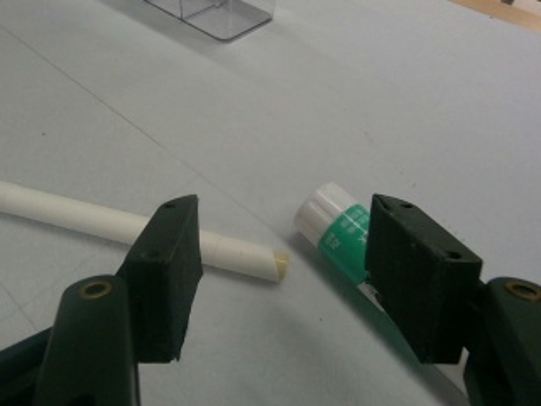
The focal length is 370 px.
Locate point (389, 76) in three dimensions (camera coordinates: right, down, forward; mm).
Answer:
(79, -84, 249)

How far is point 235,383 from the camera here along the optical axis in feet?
0.411

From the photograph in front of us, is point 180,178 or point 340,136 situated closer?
point 180,178

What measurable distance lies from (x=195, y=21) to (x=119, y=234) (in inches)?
7.58

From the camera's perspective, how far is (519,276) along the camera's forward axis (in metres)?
0.165

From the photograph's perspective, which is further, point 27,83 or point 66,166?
point 27,83

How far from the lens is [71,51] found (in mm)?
231

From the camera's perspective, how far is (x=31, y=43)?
23.3cm

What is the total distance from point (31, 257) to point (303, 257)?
0.367ft

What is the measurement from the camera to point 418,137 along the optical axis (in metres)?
0.215

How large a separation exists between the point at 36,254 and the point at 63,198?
2.5cm

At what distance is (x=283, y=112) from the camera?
21.5 cm

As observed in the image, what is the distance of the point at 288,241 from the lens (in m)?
0.162

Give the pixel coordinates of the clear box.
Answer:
(220, 16)

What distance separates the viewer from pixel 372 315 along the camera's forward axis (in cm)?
14.6

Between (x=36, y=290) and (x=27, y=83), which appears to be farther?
(x=27, y=83)

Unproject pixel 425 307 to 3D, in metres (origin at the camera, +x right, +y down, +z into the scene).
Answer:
(0.031, 0.021, 0.075)

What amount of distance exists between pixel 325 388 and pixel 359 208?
2.60 inches
